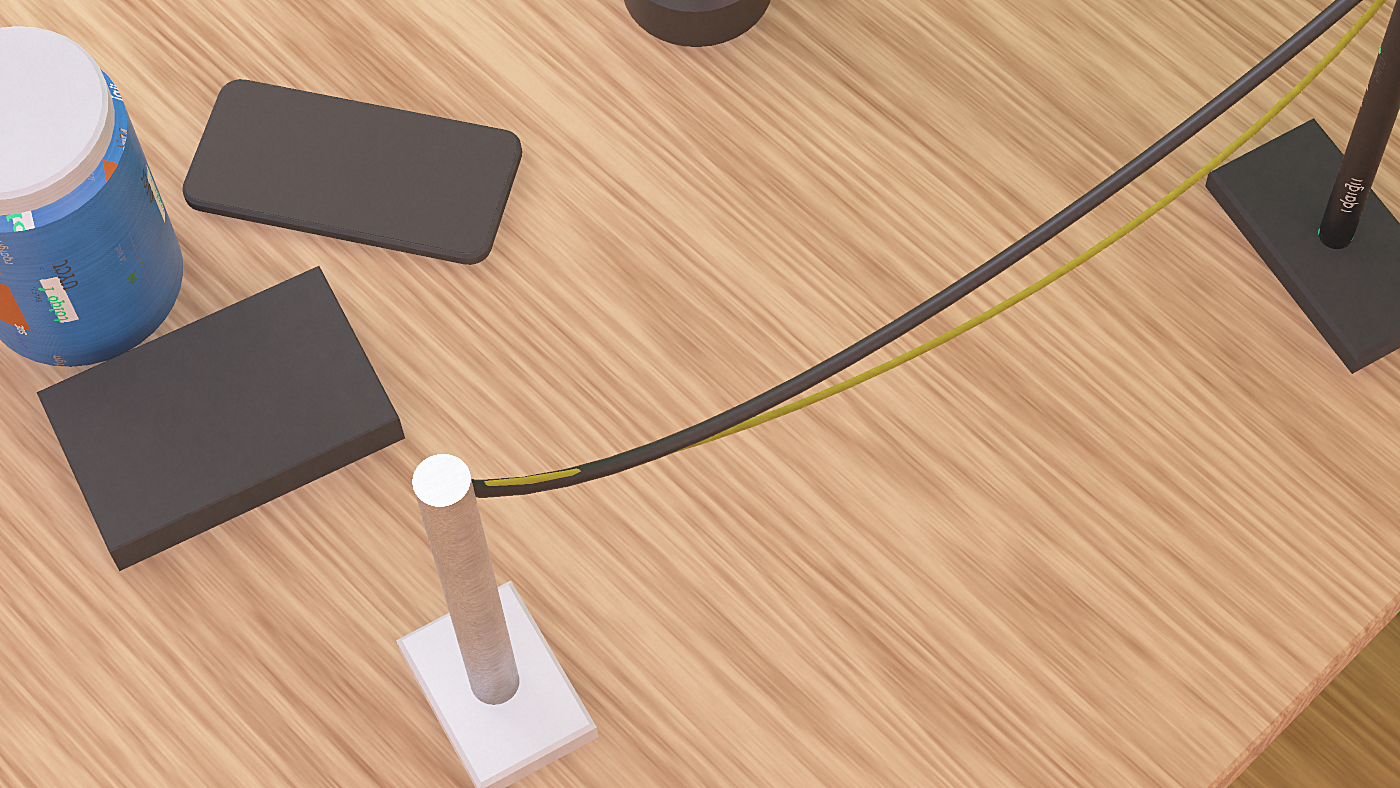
How far is the phone seen at (x=354, y=171) to the box seen at (x=220, y=417), in cm? Number only. 13.7
Estimate depth: the box seen at (x=220, y=417). [cm] Number only. 111.3
depth from camera for the spot at (x=107, y=282)
[cm] Number only. 109.8
Which is nearer to the camera, would you say: the spot at (x=440, y=130) or the spot at (x=952, y=299)? spot at (x=952, y=299)
